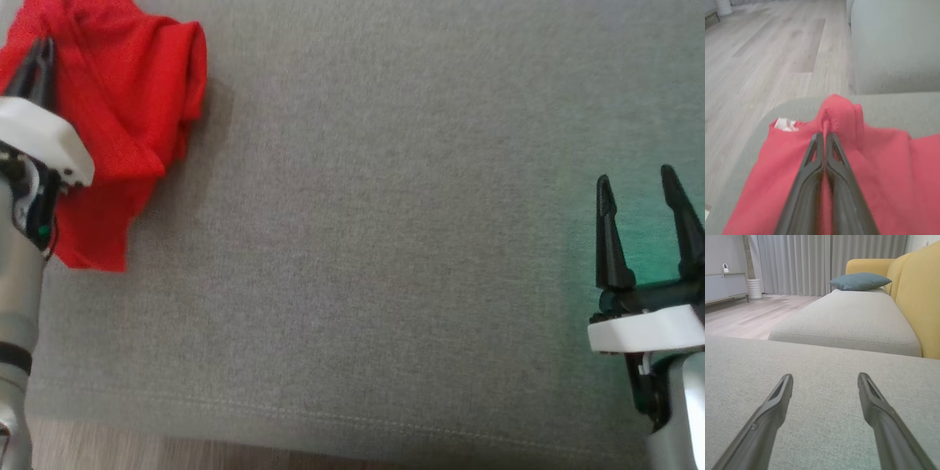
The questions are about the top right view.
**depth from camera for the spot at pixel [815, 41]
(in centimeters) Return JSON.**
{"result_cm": 155.6}

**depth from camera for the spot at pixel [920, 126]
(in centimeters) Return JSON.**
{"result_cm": 25.3}

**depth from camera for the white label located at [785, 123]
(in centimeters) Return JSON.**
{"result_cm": 23.3}

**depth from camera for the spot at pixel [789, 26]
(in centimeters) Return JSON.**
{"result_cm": 194.9}

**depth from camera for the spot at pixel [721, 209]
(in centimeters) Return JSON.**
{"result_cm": 21.7}

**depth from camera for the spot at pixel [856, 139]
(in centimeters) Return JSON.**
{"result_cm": 13.7}

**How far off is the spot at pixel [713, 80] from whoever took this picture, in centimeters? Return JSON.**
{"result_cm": 121.1}

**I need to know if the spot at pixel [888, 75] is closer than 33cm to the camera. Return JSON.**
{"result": false}

